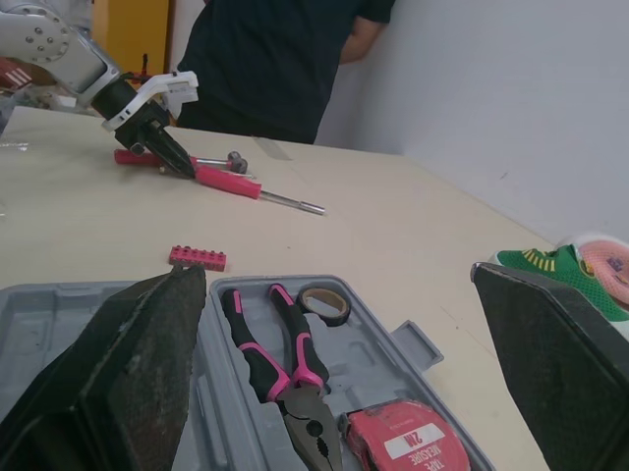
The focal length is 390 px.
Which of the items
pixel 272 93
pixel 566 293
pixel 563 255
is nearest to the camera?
pixel 566 293

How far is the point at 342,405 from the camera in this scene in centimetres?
22.8

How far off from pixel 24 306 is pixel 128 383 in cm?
23.4

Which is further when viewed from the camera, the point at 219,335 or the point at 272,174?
the point at 272,174

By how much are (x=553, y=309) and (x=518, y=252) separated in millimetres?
463

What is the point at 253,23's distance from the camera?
831 mm

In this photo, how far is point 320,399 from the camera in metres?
0.221

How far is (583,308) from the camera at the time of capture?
0.221 ft

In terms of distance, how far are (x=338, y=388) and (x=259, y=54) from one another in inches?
31.99

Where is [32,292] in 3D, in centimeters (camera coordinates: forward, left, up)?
(23.8, 17.5, -3.4)

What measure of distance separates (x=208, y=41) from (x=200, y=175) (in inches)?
20.49

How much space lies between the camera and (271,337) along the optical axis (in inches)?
10.38

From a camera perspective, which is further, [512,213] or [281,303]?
[512,213]

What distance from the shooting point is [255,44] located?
84.9 cm

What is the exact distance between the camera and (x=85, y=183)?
16.39 inches

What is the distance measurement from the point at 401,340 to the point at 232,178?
308mm

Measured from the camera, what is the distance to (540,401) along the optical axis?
2.83 inches

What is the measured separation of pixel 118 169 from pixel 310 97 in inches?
22.73

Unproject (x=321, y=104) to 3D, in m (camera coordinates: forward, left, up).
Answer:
(0.966, -0.019, 0.336)

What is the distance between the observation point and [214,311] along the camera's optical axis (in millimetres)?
267

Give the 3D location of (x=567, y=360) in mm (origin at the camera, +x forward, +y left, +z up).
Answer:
(65, -43, -21)

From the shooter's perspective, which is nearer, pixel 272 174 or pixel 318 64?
pixel 272 174

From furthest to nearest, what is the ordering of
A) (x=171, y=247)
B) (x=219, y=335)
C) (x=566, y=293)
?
(x=171, y=247) > (x=219, y=335) > (x=566, y=293)
